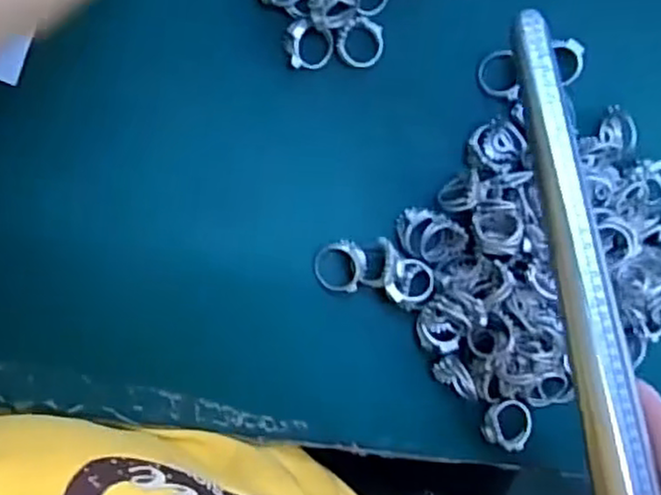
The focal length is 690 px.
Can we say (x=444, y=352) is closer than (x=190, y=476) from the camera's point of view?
No

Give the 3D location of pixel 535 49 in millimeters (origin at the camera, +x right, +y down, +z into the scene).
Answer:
(68, -66, 233)

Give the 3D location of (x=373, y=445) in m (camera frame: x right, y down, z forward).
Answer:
(0.020, 0.092, 0.323)

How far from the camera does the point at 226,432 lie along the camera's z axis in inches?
12.19

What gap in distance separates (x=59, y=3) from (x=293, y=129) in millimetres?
136

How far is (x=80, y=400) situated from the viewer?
297 millimetres

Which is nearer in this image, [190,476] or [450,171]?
[190,476]

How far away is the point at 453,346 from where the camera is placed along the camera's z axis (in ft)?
1.038

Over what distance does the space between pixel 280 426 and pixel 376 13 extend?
0.639ft

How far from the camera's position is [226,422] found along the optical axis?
1.017 ft

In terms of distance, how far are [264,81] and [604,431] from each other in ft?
0.684

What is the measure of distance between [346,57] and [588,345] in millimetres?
162

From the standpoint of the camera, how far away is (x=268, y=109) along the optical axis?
33.1 centimetres

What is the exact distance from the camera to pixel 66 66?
30.4cm

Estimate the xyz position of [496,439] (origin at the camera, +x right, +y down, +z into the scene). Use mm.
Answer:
(76, 88, 324)

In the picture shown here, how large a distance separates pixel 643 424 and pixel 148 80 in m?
0.249

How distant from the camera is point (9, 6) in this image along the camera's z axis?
0.673 ft

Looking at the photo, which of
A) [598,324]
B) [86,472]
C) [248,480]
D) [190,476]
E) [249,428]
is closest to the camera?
[86,472]

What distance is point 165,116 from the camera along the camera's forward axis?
1.054 feet

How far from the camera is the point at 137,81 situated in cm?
31.7

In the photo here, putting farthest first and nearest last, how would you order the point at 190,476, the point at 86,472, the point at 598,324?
the point at 598,324, the point at 190,476, the point at 86,472

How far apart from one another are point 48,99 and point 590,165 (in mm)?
251

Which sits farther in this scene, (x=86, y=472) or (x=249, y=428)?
(x=249, y=428)
